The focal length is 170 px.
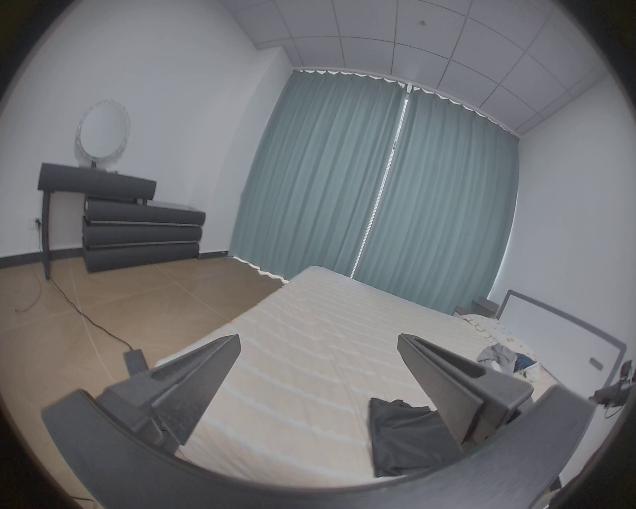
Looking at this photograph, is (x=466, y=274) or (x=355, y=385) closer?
(x=355, y=385)

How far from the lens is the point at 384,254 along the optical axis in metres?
1.745

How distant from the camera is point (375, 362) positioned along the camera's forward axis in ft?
1.627

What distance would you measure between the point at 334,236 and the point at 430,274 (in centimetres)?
113.2

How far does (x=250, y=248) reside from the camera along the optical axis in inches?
84.16

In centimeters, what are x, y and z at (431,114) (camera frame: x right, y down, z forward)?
(135.0, -166.7, 143.8)

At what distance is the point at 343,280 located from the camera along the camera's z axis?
139.7cm

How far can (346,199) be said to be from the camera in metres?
1.784

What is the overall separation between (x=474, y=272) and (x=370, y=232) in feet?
4.293

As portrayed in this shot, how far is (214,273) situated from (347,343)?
1.626 meters

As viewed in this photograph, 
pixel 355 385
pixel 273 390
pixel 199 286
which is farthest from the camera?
pixel 199 286

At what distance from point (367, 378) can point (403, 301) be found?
3.695 feet

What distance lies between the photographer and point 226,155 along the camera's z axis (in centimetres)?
162.1

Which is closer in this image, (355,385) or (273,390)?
(273,390)

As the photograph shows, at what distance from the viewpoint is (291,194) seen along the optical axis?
1.925 meters

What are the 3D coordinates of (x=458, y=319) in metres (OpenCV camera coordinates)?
(1.354, 0.619, 1.298)

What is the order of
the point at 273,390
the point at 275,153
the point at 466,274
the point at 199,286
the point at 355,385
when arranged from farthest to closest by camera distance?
1. the point at 275,153
2. the point at 466,274
3. the point at 199,286
4. the point at 355,385
5. the point at 273,390

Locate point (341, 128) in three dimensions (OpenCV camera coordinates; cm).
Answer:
(27.9, -147.1, 171.3)

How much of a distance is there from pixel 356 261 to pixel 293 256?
722 mm

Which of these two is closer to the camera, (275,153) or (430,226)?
(430,226)

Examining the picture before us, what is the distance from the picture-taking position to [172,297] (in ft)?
3.297

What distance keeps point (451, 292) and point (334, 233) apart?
4.899 ft

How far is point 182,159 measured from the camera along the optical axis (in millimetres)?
1261
